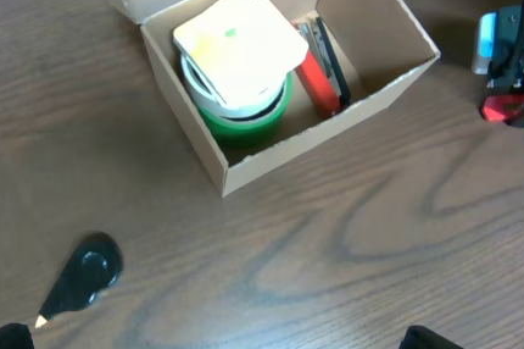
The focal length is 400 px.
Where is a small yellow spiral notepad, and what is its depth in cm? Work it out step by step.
Pixel: (243, 46)
Endpoints: (201, 77), (279, 12)
Span in pixels = √((279 − 201)² + (77 − 12)²) = 102 px
Actual span ≈ 8.1 cm
Depth = focal length × actual span / span in pixels = 400 × 8.1 / 102 = 31.8 cm
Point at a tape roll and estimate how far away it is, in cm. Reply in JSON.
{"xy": [205, 101], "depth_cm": 31.4}
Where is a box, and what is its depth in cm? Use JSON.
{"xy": [386, 50], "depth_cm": 34.7}
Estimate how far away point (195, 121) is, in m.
0.292
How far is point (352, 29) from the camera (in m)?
0.375
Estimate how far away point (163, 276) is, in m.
0.366
